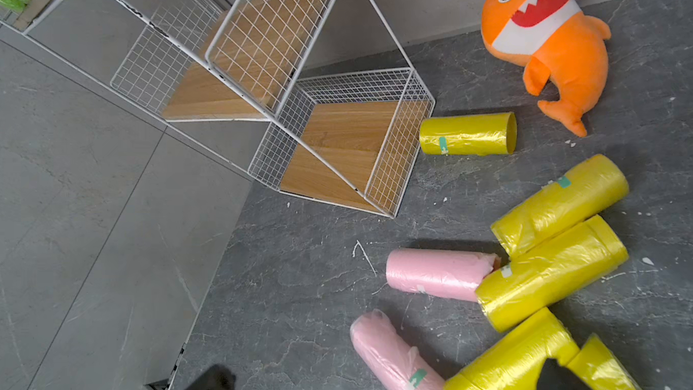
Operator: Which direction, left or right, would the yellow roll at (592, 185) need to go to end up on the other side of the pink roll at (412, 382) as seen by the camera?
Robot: left
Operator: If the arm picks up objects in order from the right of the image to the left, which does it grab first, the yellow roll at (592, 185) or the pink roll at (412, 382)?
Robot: the yellow roll
